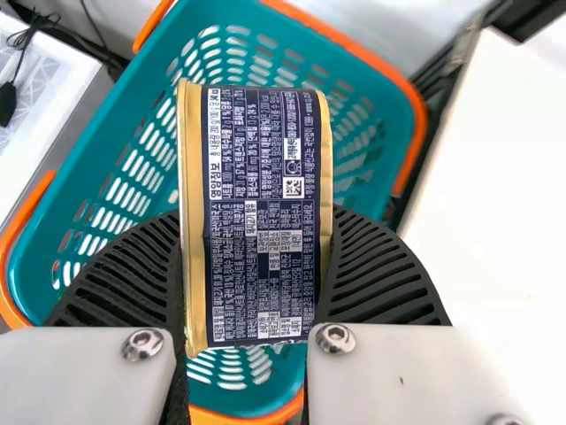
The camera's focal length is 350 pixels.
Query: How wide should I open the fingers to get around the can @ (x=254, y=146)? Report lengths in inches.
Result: Approx. 2 inches
